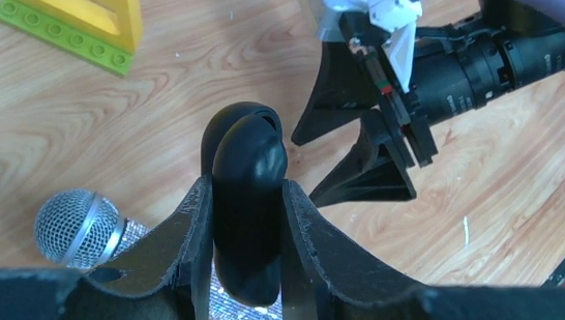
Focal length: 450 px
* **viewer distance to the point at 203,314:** 10.3 cm
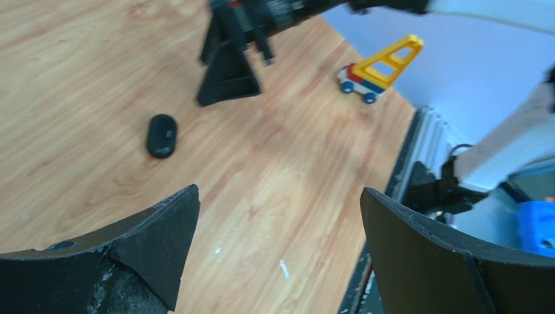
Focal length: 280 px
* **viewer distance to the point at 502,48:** 61.2 cm
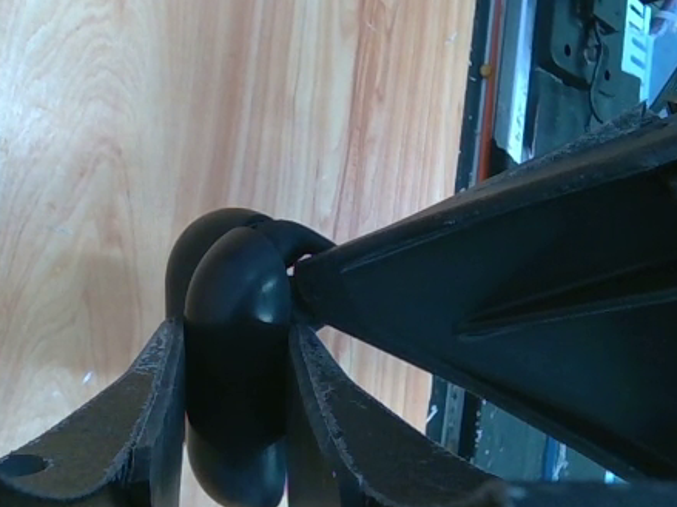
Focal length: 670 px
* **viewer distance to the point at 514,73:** 35.0 cm
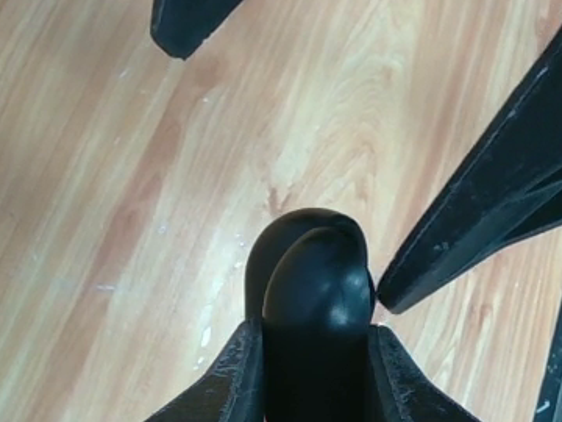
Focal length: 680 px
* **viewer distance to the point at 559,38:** 10.2 cm
